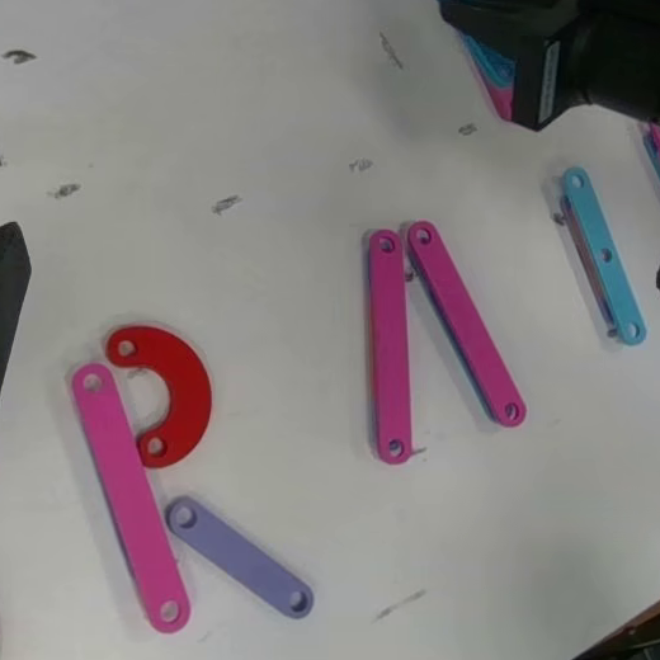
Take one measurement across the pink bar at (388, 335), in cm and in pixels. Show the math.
Real size ≈ 13.0 cm
Endpoints: (384, 230), (393, 463)
Size in the image = √((393 - 384)² + (463 - 230)²) = 233 px
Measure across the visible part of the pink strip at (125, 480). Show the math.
Real size ≈ 13.0 cm
Endpoints: (87, 366), (175, 631)
Size in the image = √((175 - 87)² + (631 - 366)²) = 279 px
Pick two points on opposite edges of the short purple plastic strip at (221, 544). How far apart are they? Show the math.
Real size ≈ 8.9 cm
Endpoints: (169, 505), (309, 611)
Size in the image = √((309 - 169)² + (611 - 505)²) = 176 px
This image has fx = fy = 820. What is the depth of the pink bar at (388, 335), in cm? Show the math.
Depth = focal length · real size / size in the image = 820 · 13.0 / 233 = 45.8 cm
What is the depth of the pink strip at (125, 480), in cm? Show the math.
Depth = focal length · real size / size in the image = 820 · 13.0 / 279 = 38.2 cm
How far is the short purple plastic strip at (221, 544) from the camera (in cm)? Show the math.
Depth = focal length · real size / size in the image = 820 · 8.9 / 176 = 41.5 cm
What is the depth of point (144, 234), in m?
0.428
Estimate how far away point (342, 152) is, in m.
0.481
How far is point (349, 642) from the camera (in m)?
0.418
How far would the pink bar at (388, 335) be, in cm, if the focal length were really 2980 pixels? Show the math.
Depth = focal length · real size / size in the image = 2980 · 13.0 / 233 = 166.3 cm
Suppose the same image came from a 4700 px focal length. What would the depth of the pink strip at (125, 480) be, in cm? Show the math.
Depth = focal length · real size / size in the image = 4700 · 13.0 / 279 = 219.0 cm
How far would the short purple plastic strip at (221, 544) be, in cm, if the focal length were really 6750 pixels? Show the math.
Depth = focal length · real size / size in the image = 6750 · 8.9 / 176 = 341.3 cm
